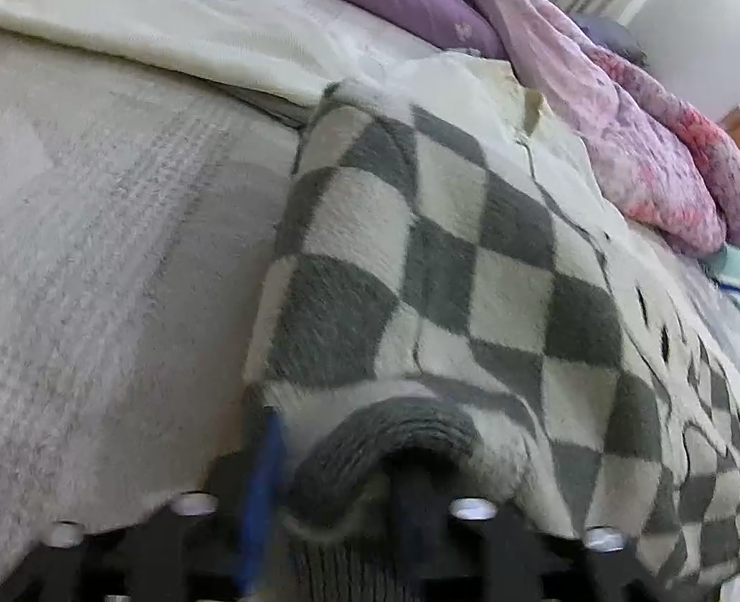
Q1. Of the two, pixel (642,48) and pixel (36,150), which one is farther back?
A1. Pixel (642,48).

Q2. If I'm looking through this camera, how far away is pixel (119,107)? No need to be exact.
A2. Depth: 9 in.

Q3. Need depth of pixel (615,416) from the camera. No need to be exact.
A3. The depth is 7 in.

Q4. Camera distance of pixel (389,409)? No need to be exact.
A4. 4 in.

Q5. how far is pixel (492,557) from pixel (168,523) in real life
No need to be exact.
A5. Straight line: 2 in.

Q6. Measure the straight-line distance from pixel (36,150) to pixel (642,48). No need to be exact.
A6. approx 123 in

